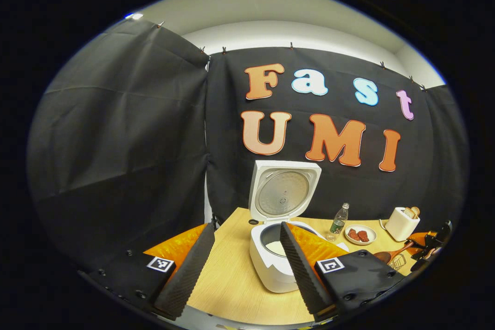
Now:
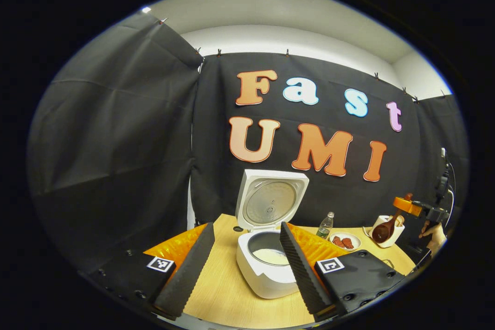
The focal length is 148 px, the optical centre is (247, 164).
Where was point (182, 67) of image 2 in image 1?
[189, 67]
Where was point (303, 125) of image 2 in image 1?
[314, 116]
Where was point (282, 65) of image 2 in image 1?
[288, 58]
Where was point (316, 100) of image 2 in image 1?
[325, 90]
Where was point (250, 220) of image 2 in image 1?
[263, 212]
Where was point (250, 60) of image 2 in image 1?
[255, 55]
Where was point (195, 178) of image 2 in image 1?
[210, 173]
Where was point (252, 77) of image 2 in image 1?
[259, 72]
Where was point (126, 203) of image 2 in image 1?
[143, 199]
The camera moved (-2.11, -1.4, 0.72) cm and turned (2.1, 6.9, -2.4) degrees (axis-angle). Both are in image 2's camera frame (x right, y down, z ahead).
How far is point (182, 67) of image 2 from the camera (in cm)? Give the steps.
Match in image 1: (189, 67)
Lens distortion: too large to triangulate
Depth by eye ≈ 70.3 cm
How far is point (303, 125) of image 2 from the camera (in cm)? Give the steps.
Match in image 1: (314, 116)
Lens distortion: too large to triangulate
Depth by eye ≈ 81.9 cm
